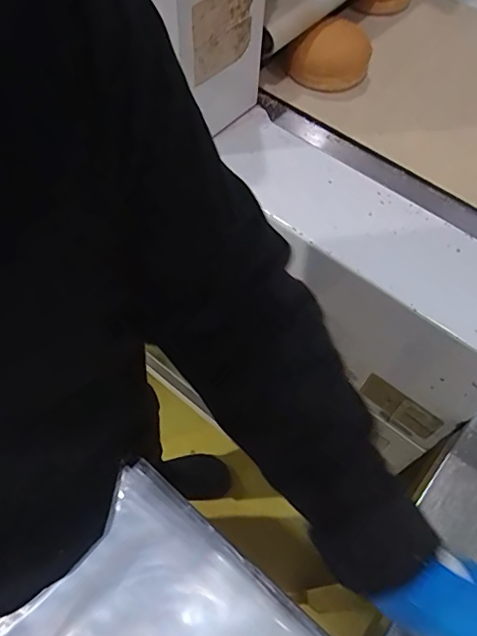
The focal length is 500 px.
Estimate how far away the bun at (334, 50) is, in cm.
64.5
